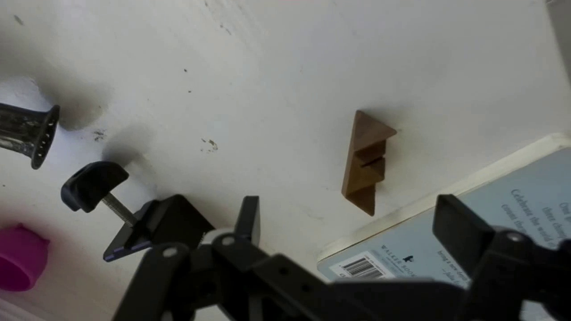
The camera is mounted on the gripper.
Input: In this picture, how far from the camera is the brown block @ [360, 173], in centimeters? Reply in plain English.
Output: From the viewpoint of this photo, the brown block @ [360, 173] is 18.7 cm away.
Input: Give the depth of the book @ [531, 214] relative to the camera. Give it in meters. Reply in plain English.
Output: Along the camera's viewing axis, the book @ [531, 214] is 0.214 m out.
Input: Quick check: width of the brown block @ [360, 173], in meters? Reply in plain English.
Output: Measured across, the brown block @ [360, 173] comes to 0.023 m.
